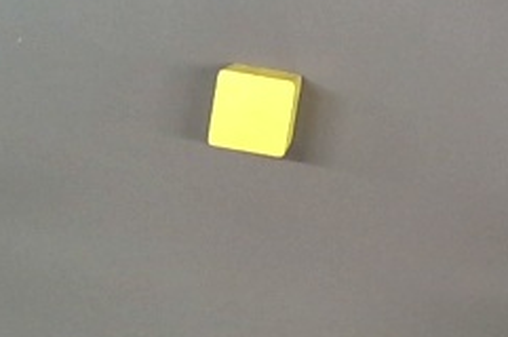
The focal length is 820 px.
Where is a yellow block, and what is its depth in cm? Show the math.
Location: (256, 100)
Edges: (213, 103), (296, 117)
Apparent size = √((296 - 213)² + (117 - 103)²) = 84 px
Real size ≈ 5.3 cm
Depth = focal length · real size / apparent size = 820 · 5.3 / 84 = 51.7 cm
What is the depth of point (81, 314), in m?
0.59
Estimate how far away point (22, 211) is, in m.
0.58
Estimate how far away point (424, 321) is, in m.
0.58
